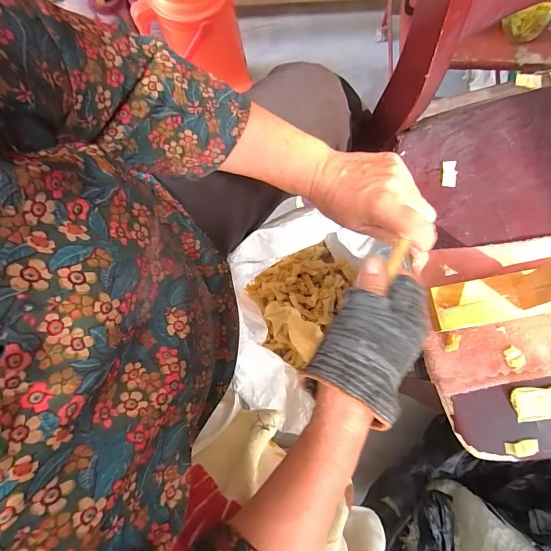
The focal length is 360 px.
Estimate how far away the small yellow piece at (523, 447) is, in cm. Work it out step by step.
Endpoints: (504, 451), (539, 447)
True size ~ 3.4 cm
Size in pixels = sqrt((539 - 504)**2 + (451 - 447)**2) = 35 px
Depth = focal length * true size / size in pixels = 360 * 3.4 / 35 = 35.0 cm
